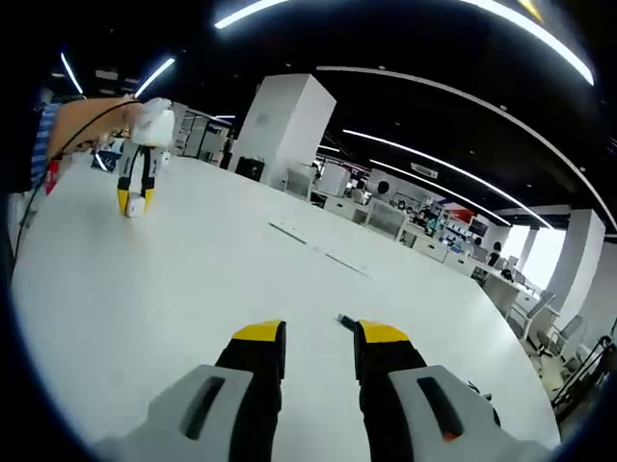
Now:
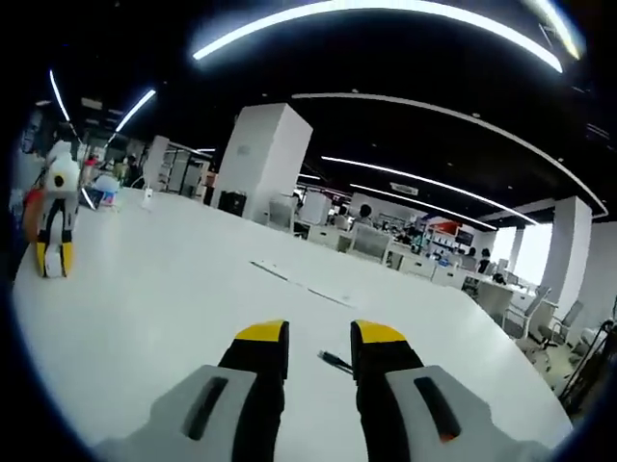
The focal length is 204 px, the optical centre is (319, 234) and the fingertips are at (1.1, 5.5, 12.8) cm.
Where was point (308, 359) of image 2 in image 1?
[323, 325]
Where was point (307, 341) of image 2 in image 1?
[323, 306]
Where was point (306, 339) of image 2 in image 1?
[322, 304]
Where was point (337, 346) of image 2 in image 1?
[355, 313]
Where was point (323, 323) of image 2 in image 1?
[339, 290]
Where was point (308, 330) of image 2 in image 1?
[325, 296]
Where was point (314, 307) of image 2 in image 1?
[331, 273]
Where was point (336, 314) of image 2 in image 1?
[353, 282]
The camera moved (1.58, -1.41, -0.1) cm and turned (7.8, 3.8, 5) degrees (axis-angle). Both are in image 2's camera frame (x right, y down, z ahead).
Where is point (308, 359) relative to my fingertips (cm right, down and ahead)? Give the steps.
Same point in image 1: (323, 325)
Lens distortion: too large to triangulate
Depth ≈ 21.0 cm
Right of the camera ≈ -1.4 cm
Down from the camera ≈ 15.0 cm
From the fingertips = (right, down, depth) − fingertips = (-1.4, 15.0, 21.0) − (1.1, 5.5, 12.8) = (-2.5, 9.5, 8.2) cm
Between the fingers? no
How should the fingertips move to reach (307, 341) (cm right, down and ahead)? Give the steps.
Same point in image 1: (323, 306)
Lens distortion: too large to triangulate
Depth ≈ 24.9 cm
Right of the camera ≈ -1.8 cm
Down from the camera ≈ 14.5 cm
From the fingertips = (right, down, depth) − fingertips = (-1.8, 14.5, 24.9) − (1.1, 5.5, 12.8) = (-2.9, 9.0, 12.1) cm
Between the fingers? no
